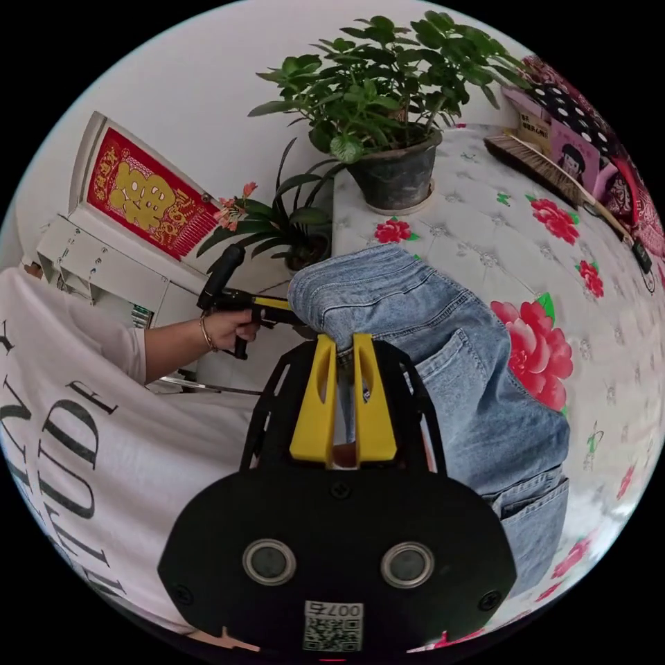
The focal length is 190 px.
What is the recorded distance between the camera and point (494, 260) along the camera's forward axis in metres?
0.385

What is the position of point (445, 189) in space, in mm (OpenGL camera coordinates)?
(433, 558, -520)

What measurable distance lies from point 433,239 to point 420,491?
2.059 ft

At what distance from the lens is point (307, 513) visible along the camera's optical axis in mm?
39

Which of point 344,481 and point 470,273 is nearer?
point 344,481

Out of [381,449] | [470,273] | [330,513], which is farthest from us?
[470,273]

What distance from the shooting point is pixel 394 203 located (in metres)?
0.516

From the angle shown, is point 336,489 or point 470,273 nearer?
point 336,489

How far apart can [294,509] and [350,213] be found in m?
0.837

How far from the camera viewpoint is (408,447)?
0.059m

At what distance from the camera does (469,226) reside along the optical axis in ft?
1.454

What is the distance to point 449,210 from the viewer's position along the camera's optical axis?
490 millimetres

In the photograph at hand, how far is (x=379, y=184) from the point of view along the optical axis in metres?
0.458

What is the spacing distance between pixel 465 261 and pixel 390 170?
1.038ft

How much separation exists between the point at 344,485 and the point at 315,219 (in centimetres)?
95.3

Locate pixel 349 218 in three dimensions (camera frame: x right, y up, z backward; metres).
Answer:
(0.076, 0.463, -0.665)

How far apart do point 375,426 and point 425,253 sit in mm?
564

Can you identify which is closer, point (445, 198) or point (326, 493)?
point (326, 493)

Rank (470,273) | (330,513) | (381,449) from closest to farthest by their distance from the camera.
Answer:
1. (330,513)
2. (381,449)
3. (470,273)

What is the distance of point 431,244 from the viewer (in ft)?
1.593

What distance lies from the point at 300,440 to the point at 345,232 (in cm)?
72.5

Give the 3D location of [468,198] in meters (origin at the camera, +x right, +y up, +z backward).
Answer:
(0.486, 0.492, -0.469)

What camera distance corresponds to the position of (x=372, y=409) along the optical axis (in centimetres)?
7.3
